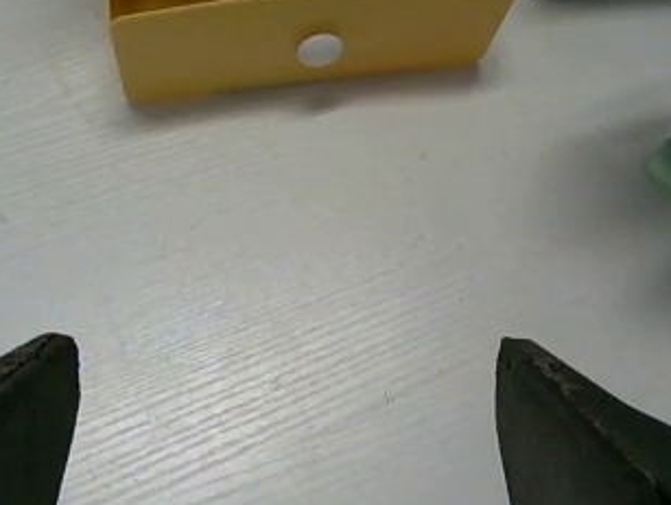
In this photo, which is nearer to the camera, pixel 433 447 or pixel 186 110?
pixel 433 447

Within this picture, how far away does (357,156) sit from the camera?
0.42 meters

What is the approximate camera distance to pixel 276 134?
1.375 ft

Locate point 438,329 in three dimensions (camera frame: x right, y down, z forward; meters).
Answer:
(0.046, 0.035, 0.388)

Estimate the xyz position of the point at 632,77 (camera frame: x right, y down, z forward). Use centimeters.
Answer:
(15.7, -9.2, 45.6)

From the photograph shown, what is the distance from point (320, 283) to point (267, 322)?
1.20 inches

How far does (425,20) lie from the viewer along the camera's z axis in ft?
1.32

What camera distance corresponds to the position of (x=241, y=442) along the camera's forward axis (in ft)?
1.18

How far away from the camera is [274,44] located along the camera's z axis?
395 mm

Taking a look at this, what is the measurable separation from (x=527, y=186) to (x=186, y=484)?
21.3 centimetres

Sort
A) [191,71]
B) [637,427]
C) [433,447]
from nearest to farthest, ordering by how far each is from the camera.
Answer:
[637,427]
[433,447]
[191,71]

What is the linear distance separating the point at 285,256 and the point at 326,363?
0.176 feet

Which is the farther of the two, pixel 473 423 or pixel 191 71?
pixel 191 71

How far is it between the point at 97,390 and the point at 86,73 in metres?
0.16

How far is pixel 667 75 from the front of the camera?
0.46 metres

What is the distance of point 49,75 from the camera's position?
0.42 meters

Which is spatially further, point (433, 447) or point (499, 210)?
point (499, 210)

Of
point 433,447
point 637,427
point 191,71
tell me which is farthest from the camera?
point 191,71

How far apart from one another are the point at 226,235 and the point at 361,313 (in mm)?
72

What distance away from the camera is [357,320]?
15.17 inches

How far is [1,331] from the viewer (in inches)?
14.38

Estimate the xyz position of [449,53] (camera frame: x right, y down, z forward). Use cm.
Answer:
(5.7, -10.0, 43.3)

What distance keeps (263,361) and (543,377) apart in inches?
10.29
